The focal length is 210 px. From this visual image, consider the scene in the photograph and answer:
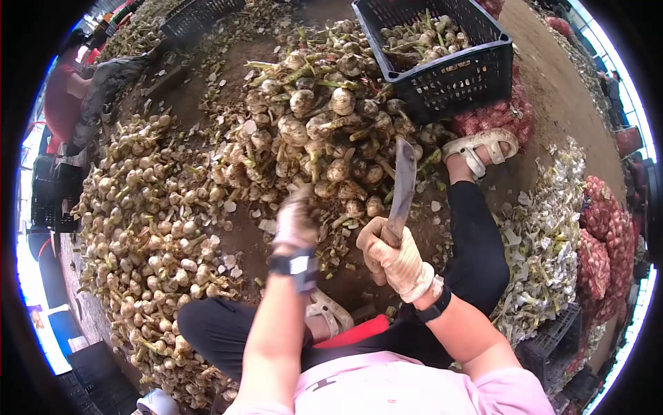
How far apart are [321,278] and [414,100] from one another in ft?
1.78

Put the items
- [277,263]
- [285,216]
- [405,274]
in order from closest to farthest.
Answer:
[405,274] < [277,263] < [285,216]

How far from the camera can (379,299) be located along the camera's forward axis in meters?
0.62

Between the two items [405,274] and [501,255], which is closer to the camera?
[405,274]

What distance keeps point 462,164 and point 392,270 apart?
16.70 inches

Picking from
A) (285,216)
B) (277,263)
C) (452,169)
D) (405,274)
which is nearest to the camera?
(405,274)

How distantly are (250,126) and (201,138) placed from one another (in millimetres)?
358

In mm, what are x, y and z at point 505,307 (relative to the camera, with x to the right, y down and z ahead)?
(642, 351, 571)

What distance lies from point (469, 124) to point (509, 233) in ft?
1.27

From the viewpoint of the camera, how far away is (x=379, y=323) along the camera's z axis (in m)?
0.46

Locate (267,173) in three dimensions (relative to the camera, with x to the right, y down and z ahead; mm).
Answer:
(-184, -112, 525)

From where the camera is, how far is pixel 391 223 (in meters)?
0.25

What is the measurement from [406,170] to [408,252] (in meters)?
0.11

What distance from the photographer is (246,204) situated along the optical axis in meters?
0.62

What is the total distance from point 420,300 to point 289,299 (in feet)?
0.62

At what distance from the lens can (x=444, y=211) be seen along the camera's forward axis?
607 mm

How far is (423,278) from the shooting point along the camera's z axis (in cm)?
25.9

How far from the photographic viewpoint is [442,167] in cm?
62.6

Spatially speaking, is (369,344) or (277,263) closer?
(277,263)

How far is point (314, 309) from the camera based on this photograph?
0.53 metres

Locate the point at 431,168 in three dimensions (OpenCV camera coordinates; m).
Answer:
(0.291, -0.150, 0.612)

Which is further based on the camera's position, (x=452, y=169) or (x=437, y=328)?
(x=452, y=169)

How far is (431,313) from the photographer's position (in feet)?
0.87
